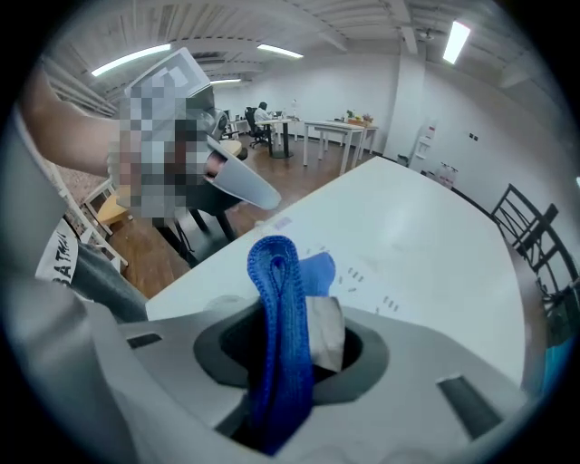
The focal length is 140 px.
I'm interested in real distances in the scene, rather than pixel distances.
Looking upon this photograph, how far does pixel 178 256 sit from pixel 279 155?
8.606 feet

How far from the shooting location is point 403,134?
6.751 feet

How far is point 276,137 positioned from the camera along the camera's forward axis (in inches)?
150.46

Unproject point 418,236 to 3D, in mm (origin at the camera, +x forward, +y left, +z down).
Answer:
(184, -217, 13)

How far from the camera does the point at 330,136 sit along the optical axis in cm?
344.6

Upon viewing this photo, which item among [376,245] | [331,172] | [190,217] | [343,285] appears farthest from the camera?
[331,172]

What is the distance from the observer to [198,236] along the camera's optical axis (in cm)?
116.6

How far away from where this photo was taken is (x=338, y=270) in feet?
0.51

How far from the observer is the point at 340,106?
8.859ft

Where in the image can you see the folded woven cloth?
(281, 308)

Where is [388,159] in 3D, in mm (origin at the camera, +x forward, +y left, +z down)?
(2604, -2273, -1658)

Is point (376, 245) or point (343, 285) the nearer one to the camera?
point (343, 285)

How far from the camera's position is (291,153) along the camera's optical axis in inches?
111.79

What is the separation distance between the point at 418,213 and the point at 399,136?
344.7 centimetres

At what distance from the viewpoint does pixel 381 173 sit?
356 millimetres

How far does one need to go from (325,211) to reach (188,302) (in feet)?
0.78

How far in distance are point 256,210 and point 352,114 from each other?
3.05 metres
